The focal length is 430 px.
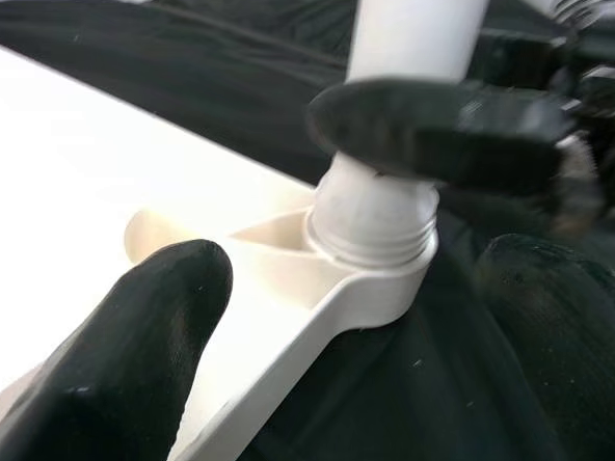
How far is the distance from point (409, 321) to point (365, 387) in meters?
0.040

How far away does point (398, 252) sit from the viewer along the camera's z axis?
156 mm

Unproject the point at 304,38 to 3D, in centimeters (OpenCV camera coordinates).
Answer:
(-0.2, -20.9, 45.8)

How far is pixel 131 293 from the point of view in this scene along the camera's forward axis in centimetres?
6.9

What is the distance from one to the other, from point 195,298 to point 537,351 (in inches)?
2.53

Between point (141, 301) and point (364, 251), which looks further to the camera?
point (364, 251)

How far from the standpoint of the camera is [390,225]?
0.506 feet

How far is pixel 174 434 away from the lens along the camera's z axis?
71 mm

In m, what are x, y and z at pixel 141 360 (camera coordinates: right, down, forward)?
(-0.024, 0.019, 0.061)

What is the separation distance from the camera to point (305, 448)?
0.145 metres

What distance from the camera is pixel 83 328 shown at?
6.2cm

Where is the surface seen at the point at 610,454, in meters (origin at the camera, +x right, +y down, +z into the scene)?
(0.044, 0.033, 0.061)

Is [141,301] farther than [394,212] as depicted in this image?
No

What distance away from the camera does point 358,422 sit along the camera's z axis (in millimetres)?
153

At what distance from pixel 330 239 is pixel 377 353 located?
0.178ft

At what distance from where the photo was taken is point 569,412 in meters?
0.068

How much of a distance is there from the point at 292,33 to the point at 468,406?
0.432m

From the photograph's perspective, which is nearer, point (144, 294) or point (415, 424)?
point (144, 294)

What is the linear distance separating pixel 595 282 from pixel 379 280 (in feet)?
0.303

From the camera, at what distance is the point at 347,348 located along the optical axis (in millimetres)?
179

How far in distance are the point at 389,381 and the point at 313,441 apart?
0.124ft
